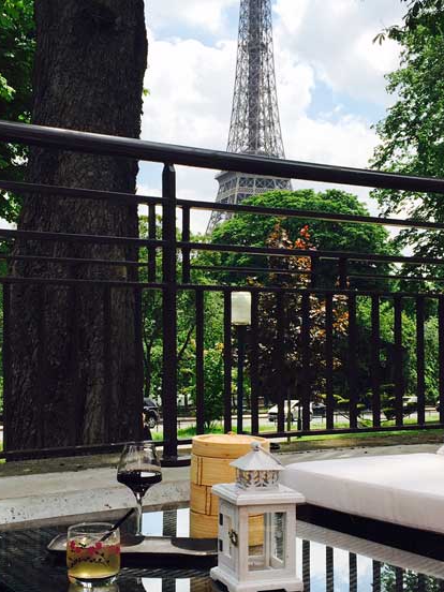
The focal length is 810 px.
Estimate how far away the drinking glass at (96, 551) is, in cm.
134.7
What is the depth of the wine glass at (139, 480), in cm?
164.9
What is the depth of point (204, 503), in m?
1.688
